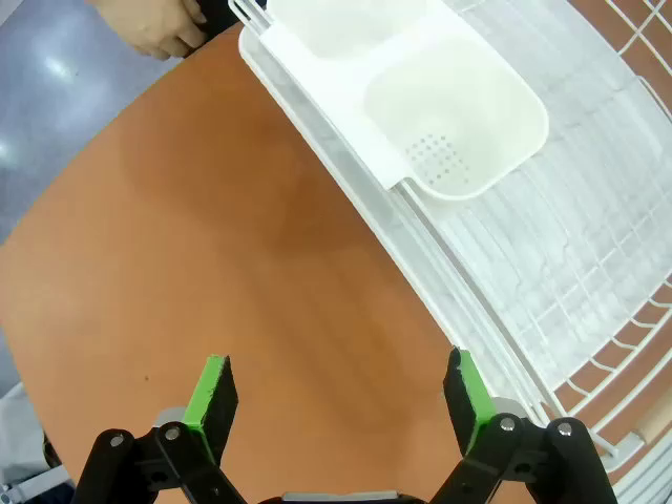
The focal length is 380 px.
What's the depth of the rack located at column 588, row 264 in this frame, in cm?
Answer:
Somewhere near 27.6 cm.
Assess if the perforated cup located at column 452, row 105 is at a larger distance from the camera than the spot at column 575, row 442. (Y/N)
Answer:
Y.
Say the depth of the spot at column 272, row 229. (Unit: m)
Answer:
0.313 m.
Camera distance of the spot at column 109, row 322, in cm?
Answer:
Roughly 32.3 cm.
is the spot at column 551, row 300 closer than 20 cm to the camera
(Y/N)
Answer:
N.
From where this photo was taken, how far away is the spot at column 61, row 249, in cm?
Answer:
Its depth is about 34.0 cm.
